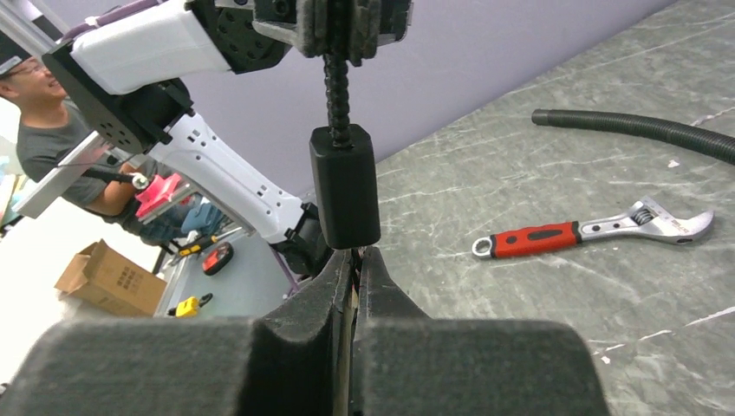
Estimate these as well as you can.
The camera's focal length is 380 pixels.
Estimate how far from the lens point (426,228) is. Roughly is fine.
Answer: The camera is 0.60 m from point (426,228).
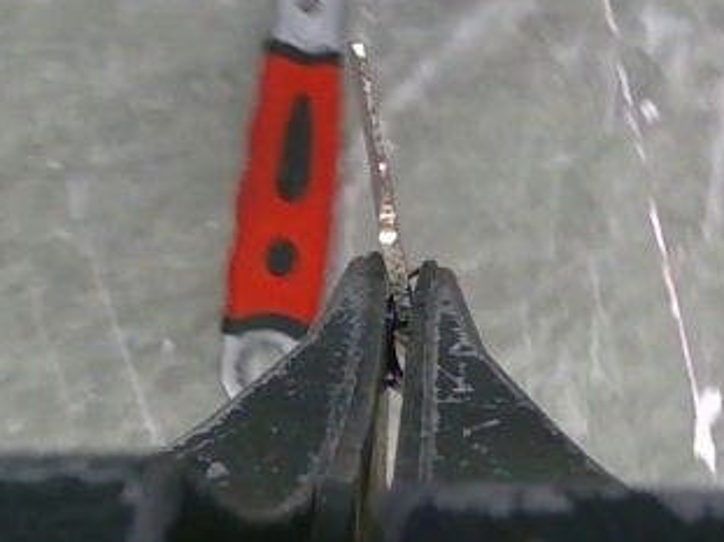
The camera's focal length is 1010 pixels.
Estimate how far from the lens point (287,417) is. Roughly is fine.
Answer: The camera is 0.09 m from point (287,417).
